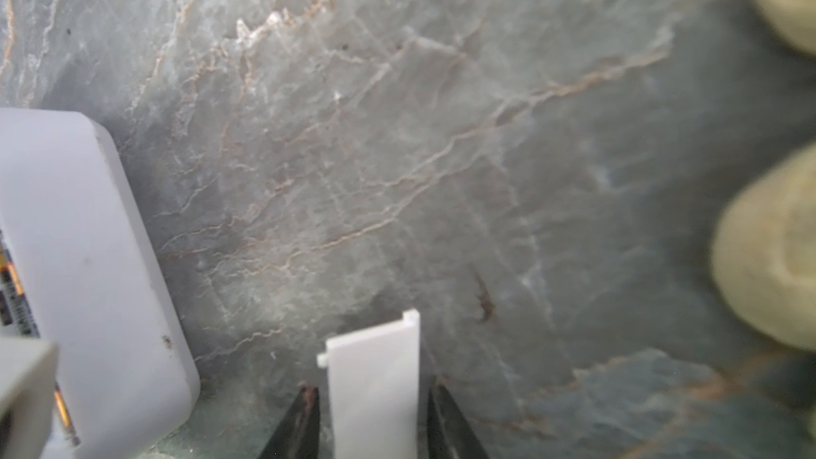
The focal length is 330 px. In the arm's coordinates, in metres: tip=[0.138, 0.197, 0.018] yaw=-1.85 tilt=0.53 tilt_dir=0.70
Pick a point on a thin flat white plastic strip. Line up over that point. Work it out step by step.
Thin flat white plastic strip: at (373, 418)
Spot straight below the gripper: (373, 408)
Offset right in the picture ≈ 0.002 m
Offset up in the picture ≈ 0.001 m
Picture right, in the arm's axes = (cos(yaw), sin(yaw)) = (cos(-1.85), sin(-1.85)) = (-0.276, -0.961)
Picture up, in the arm's axes = (-sin(yaw), cos(yaw)) = (0.961, -0.276)
Move = offset right * picture right + offset up * picture up = 0.002 * (-0.276, -0.961) + 0.001 * (0.961, -0.276) = (0.000, -0.002) m
Target = tip + move = (0.138, 0.197) + (0.000, -0.002) = (0.138, 0.195) m
Length of the move = sqrt(0.000^2 + (-0.002)^2) = 0.002 m
Lined up to begin with (within 0.02 m)? 0.002 < 0.02, so yes
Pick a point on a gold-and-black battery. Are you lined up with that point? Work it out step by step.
Gold-and-black battery: at (4, 268)
Spot straight below the gripper: (373, 408)
Offset right in the picture ≈ -0.114 m
Offset up in the picture ≈ 0.033 m
Picture right, in the arm's axes = (cos(yaw), sin(yaw)) = (cos(-1.85), sin(-1.85)) = (-0.276, -0.961)
Picture up, in the arm's axes = (-sin(yaw), cos(yaw)) = (0.961, -0.276)
Move = offset right * picture right + offset up * picture up = -0.114 * (-0.276, -0.961) + 0.033 * (0.961, -0.276) = (0.063, 0.100) m
Target = tip + move = (0.138, 0.197) + (0.063, 0.100) = (0.201, 0.297) m
Length of the move = sqrt(0.063^2 + 0.100^2) = 0.118 m
Lined up (within 0.02 m)? 0.118 >= 0.02, so no
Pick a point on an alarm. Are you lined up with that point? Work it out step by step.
Alarm: at (56, 253)
Spot straight below the gripper: (373, 408)
Offset right in the picture ≈ -0.111 m
Offset up in the picture ≈ 0.036 m
Picture right, in the arm's axes = (cos(yaw), sin(yaw)) = (cos(-1.85), sin(-1.85)) = (-0.276, -0.961)
Picture up, in the arm's axes = (-sin(yaw), cos(yaw)) = (0.961, -0.276)
Move = offset right * picture right + offset up * picture up = -0.111 * (-0.276, -0.961) + 0.036 * (0.961, -0.276) = (0.065, 0.097) m
Target = tip + move = (0.138, 0.197) + (0.065, 0.097) = (0.203, 0.294) m
Length of the move = sqrt(0.065^2 + 0.097^2) = 0.117 m
Lined up (within 0.02 m)? 0.117 >= 0.02, so no
